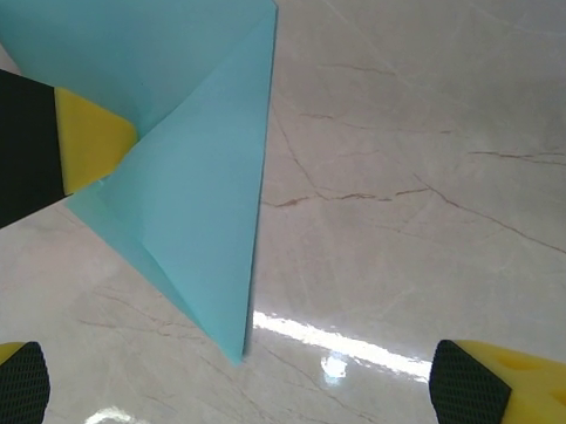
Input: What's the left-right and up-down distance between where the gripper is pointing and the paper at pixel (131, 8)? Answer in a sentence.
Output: The alignment correction needed for the paper at pixel (131, 8) in the gripper frame is 4.3 cm left and 5.7 cm up.
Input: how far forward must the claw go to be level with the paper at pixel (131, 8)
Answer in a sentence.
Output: In the pointing direction, the distance still to close between the jaws and the paper at pixel (131, 8) is 13.2 cm.
